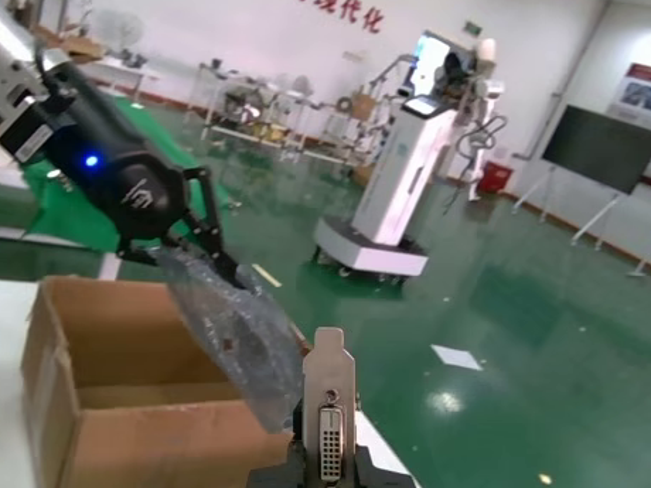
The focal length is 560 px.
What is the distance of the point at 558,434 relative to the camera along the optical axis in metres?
2.709

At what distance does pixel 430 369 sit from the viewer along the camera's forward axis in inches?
112.31

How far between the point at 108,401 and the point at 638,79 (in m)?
8.295

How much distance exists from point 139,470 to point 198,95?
5.737 m

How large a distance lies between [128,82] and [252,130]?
4.923 feet

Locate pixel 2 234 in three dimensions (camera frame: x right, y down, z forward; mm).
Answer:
(-1469, -45, 2437)

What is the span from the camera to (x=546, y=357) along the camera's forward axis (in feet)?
11.936

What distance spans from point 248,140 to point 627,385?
4223 mm

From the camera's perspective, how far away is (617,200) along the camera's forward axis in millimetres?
7270

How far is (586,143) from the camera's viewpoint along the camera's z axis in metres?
7.510

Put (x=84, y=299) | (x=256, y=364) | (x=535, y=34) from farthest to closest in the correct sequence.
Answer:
(x=535, y=34), (x=84, y=299), (x=256, y=364)

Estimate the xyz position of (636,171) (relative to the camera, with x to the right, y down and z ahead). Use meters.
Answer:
(3.860, -0.895, 7.060)

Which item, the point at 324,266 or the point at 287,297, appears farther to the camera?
the point at 324,266

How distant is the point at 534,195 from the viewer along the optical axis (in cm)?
818.9

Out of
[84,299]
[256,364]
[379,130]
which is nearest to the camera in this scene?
[256,364]

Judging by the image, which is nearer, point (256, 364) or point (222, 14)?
point (256, 364)

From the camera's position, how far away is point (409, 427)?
2278 mm

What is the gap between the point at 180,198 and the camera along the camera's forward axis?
1.549 ft

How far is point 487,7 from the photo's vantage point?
6.991m

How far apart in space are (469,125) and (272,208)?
1710mm

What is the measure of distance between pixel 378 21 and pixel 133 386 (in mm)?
6358

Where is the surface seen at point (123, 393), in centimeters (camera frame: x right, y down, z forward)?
(-27.5, 20.5, 73.7)
